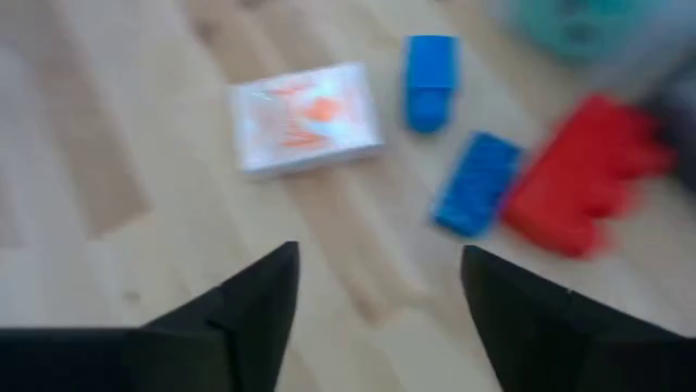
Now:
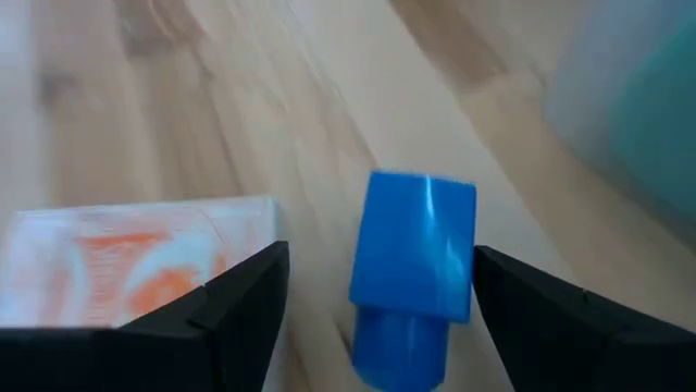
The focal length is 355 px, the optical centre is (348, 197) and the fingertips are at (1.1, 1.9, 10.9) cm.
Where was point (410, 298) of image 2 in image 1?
[433, 82]
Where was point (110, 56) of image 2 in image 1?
[231, 9]
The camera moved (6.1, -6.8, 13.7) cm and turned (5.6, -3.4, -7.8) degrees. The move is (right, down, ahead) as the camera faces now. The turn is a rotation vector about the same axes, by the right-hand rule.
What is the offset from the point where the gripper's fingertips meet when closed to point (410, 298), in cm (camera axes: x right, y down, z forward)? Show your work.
Same point in image 1: (433, 82)
Lens distortion: small
Without the rotation = (433, 82) rotated by (-5.6, 3.4, 7.8) degrees = (466, 131)
Shift in y = 131 - 298 = -167 px
Pixels from centre = 131 - 197 = -66 px
Depth = (focal length · move down - pixels from centre · move ahead) / shift = (355 · (-6.8) - (-66) · 13.7) / (-167) = (-2414 - (-904.2)) / (-167) = -1509.8 / (-167) = 9.0 cm
Right of the camera = (x - centre x) · depth / focal length = (410 - 348) · 9.0 / 355 = 1.6 cm
Down from the camera = (y - centre y) · depth / focal length = (298 - 197) · 9.0 / 355 = 2.6 cm
Offset = (right, down, depth) - fingertips = (1.6, 2.6, 9.0) - (1.1, 1.9, 10.9) = (0.5, 0.7, -1.9) cm
Between the fingers? yes
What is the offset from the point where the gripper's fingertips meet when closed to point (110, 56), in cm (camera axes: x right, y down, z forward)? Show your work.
Same point in image 1: (231, 9)
Lens distortion: small
Without the rotation = (231, 9) rotated by (-5.6, 3.4, 7.8) degrees = (281, 42)
Shift in x = 281 - 110 = 171 px
Pixels from centre = 281 - 348 = -67 px
Depth = (focal length · move right - pixels from centre · move ahead) / shift = (355 · 6.1 - (-67) · 13.7) / 171 = (2165.5 - (-917.9)) / 171 = 3083.4 / 171 = 18.0 cm
Right of the camera ≈ -12.2 cm
Down from the camera ≈ -7.3 cm
Offset = (right, down, depth) - fingertips = (-12.2, -7.3, 18.0) - (1.1, 1.9, 10.9) = (-13.3, -9.2, 7.1) cm
Between the fingers? no
